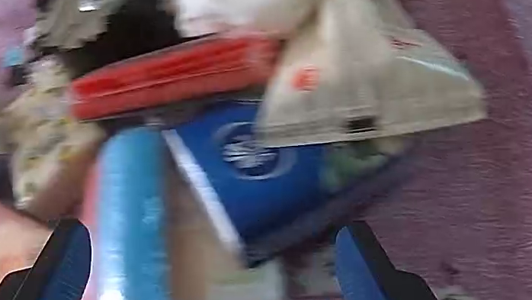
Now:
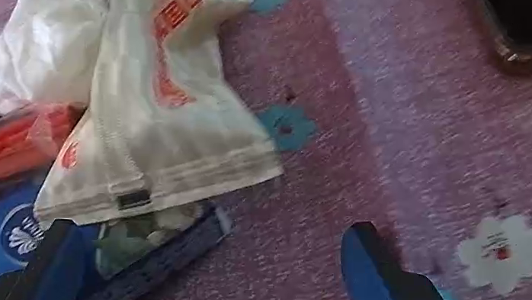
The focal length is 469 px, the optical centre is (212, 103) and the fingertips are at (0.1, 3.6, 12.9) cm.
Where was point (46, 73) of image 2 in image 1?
[267, 0]
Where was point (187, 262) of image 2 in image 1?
[385, 188]
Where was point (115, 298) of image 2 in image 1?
[327, 215]
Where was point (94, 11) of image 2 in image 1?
out of view
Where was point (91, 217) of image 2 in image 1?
[317, 138]
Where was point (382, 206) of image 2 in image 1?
out of view
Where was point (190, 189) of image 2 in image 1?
[412, 121]
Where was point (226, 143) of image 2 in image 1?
[447, 85]
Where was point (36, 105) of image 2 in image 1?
[243, 30]
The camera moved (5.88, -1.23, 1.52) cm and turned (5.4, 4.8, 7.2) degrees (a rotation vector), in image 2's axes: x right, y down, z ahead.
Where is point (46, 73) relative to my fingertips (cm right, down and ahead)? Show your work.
Same point in image 1: (267, 0)
Lens distortion: small
With the camera's turn undone = (267, 0) rotated by (-5.4, -4.8, -7.2) degrees = (217, 42)
Parallax in x = 217 - 46 = 171 px
Pixels from centre = 217 - 212 = 5 px
Depth = (focal length * move right - pixels from centre * move ahead) / parallax = (469 * 5.88 - 5 * 1.52) / 171 = (2757.72 - 7.6) / 171 = 2750.12 / 171 = 16.1 cm
Right of the camera ≈ -6.0 cm
Down from the camera ≈ -1.1 cm
From the fingertips = (right, down, depth) - fingertips = (-6.0, -1.1, 16.1) - (0.1, 3.6, 12.9) = (-6.1, -4.7, 3.2) cm
Between the fingers? no
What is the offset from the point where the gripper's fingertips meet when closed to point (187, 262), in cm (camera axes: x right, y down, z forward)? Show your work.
Same point in image 1: (385, 188)
Lens distortion: too large to triangulate
Depth by eye ≈ 13.9 cm
Right of the camera ≈ -0.8 cm
Down from the camera ≈ 4.9 cm
From the fingertips = (right, down, depth) - fingertips = (-0.8, 4.9, 13.9) - (0.1, 3.6, 12.9) = (-0.9, 1.3, 1.0) cm
Between the fingers? maybe
